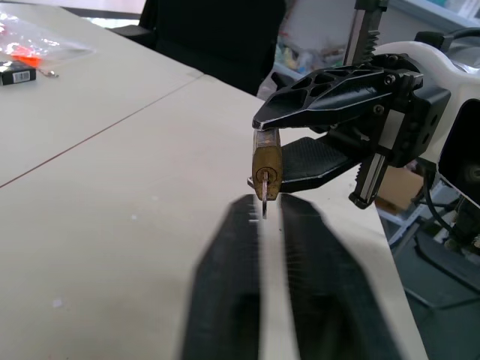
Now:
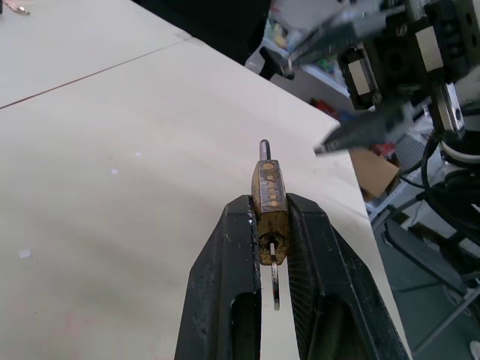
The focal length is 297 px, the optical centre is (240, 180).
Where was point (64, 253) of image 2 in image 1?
[90, 300]
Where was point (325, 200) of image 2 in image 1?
[341, 225]
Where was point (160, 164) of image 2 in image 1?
[176, 205]
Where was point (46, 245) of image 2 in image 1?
[74, 294]
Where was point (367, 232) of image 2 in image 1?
[386, 252]
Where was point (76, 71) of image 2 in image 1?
[97, 123]
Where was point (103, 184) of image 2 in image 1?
[124, 230]
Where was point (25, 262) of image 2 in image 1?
[57, 311]
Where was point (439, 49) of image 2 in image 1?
moved
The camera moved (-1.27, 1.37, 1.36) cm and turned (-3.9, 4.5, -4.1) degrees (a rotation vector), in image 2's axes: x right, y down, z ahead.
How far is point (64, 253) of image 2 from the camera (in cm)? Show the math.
Match in image 1: (90, 300)
Lens distortion: small
Corrected for the turn = (90, 300) rotated by (3.9, -4.5, 4.1) degrees = (56, 270)
Parallax in y = 270 - 253 = 17 px
Pixels from centre = 270 - 180 = 90 px
Depth = (focal length × move down - pixels from centre × move ahead) / parallax = (297 × 1.37 - 90 × 1.36) / 17 = (406.89 - 122.4) / 17 = 284.49 / 17 = 16.7 cm
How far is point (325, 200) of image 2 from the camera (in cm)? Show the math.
Match in image 1: (341, 225)
Lens distortion: small
Corrected for the turn = (341, 225) rotated by (3.9, -4.5, 4.1) degrees = (312, 210)
Parallax in x = 312 - 325 = -13 px
Pixels from centre = 312 - 240 = 72 px
Depth = (focal length × move right - pixels from centre × move ahead) / parallax = (297 × (-1.27) - 72 × 1.36) / (-13) = (-377.19 - 97.92) / (-13) = -475.11 / (-13) = 36.5 cm
